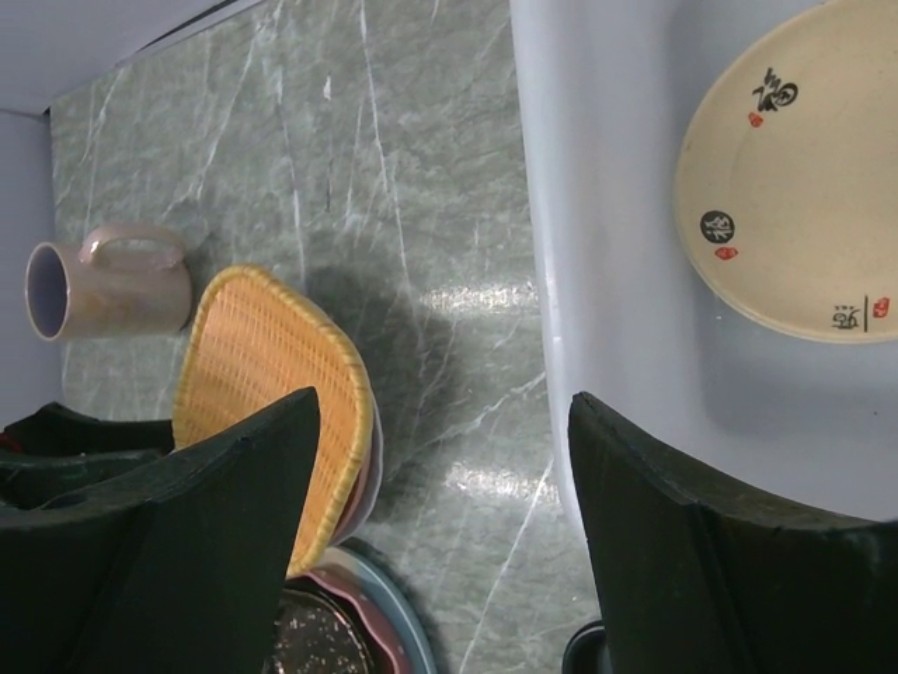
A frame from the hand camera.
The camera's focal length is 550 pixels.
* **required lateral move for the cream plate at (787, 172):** Right
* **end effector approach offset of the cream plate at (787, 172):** 6.0 inches
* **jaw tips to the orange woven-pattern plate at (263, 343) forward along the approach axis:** 7.0 inches
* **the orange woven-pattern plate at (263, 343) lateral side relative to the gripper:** Left
